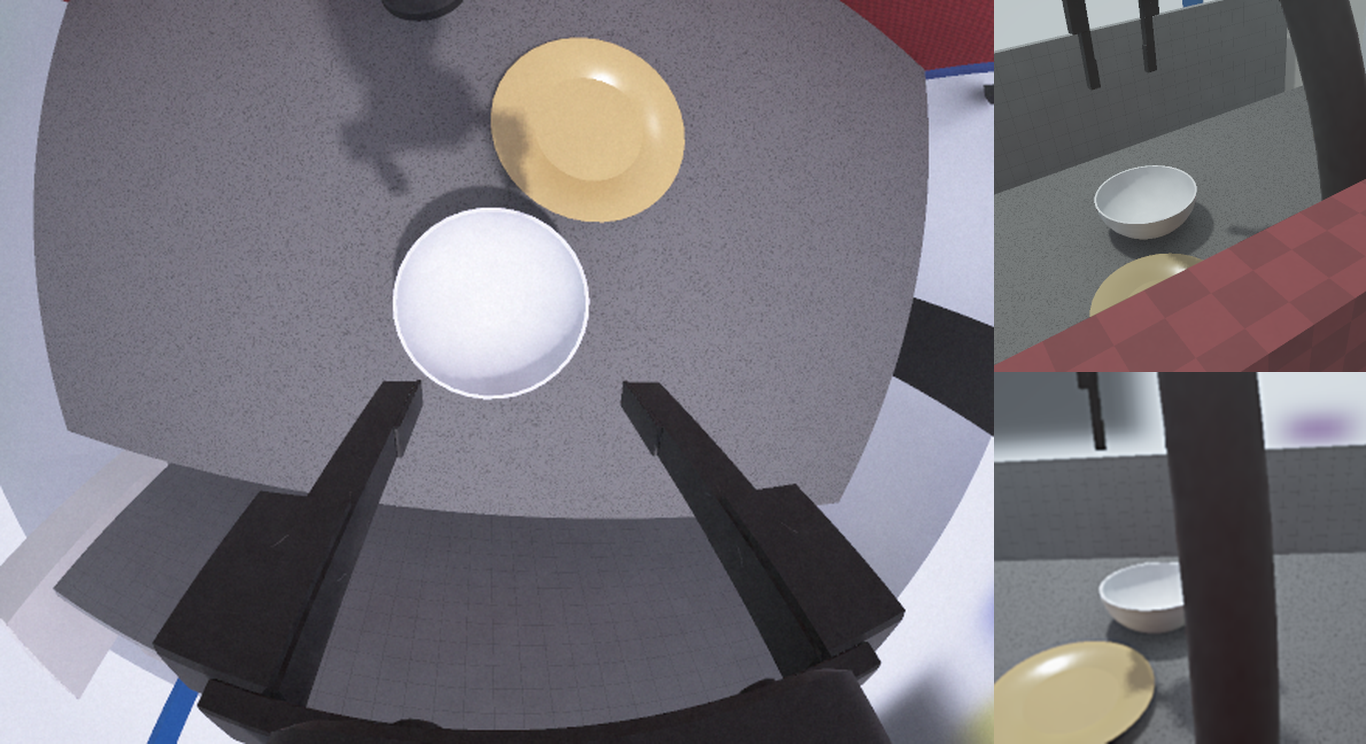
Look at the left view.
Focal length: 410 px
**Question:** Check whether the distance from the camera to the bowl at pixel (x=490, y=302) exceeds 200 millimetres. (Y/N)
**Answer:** Y

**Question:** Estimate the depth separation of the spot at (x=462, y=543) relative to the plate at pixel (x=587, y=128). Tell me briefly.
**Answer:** Roughly 414 millimetres.

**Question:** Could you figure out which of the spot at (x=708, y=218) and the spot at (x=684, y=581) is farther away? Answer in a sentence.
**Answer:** The spot at (x=684, y=581) is the more distant one.

